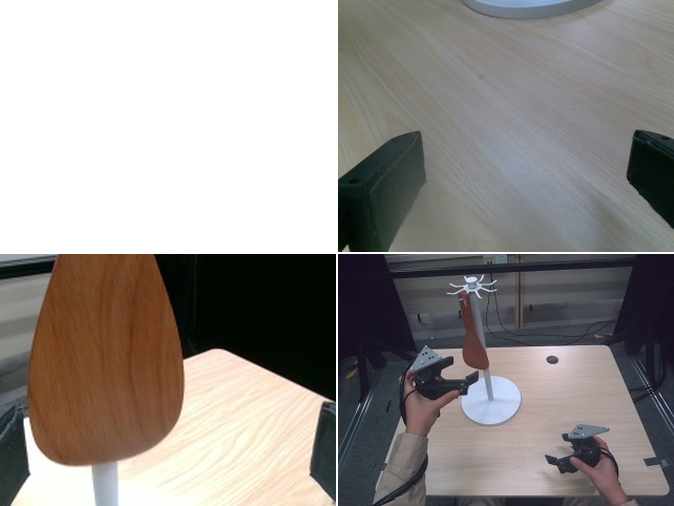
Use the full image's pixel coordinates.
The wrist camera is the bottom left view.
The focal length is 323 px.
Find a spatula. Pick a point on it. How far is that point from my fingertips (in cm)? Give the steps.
Where the fingertips would meet: at (164, 417), depth ≈ 11.4 cm
Spatula: at (105, 344), depth ≈ 13.7 cm
Ahead = object depth − fingertip depth = 13.7 − 11.4 = 2.3 cm
Right of the fingertips ≈ -2.3 cm
Down from the fingertips ≈ -2.9 cm
Distance = √(ahead² + right² + down²) = √(2.3² + (-2.3)² + (-2.9)²) = 4.4 cm
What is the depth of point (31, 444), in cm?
46.3
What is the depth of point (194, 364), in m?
0.67
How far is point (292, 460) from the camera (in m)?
0.45
